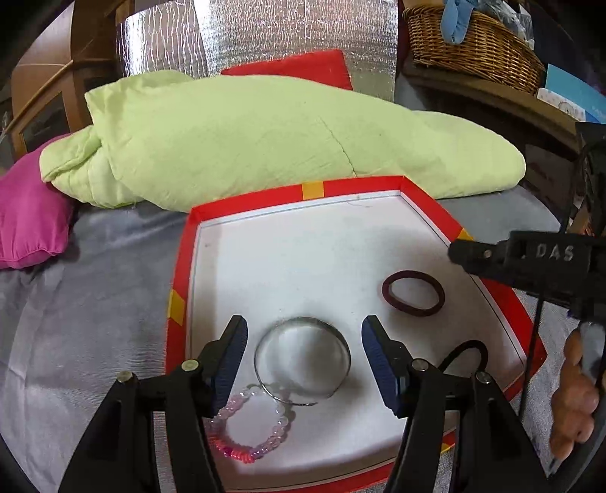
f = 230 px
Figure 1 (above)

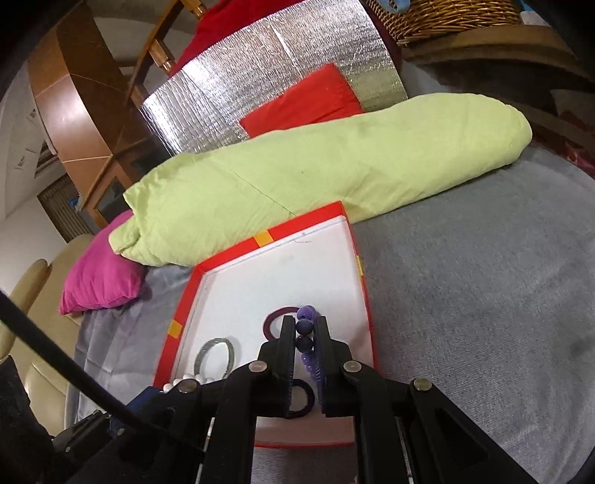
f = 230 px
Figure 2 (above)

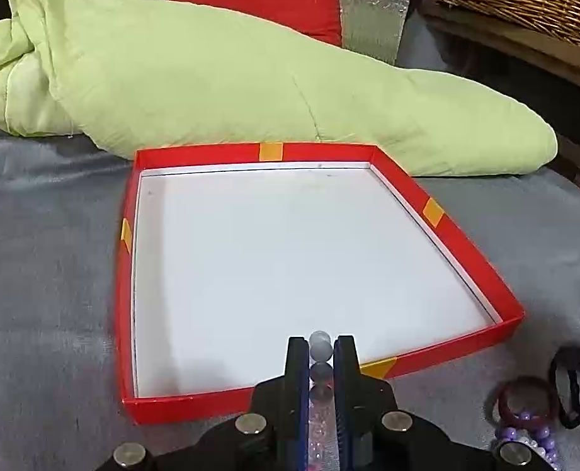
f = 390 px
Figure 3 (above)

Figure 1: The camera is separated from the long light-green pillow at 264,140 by 22.0 cm.
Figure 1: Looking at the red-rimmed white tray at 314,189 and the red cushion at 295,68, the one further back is the red cushion.
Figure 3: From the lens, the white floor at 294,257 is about 30.1 cm away.
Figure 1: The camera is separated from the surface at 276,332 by 16.2 cm.
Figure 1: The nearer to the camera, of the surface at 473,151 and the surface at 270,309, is the surface at 270,309.
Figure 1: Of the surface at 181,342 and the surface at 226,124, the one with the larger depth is the surface at 226,124.
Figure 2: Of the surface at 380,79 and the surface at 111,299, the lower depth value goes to the surface at 111,299.
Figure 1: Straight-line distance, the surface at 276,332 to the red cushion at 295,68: 77.5 cm.
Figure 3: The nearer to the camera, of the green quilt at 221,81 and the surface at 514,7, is the green quilt at 221,81.
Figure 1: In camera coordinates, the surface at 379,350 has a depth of 8.9 cm.
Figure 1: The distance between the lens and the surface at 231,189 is 24.3 cm.
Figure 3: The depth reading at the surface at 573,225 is 43.5 cm.
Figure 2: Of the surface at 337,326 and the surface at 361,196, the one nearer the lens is the surface at 337,326.
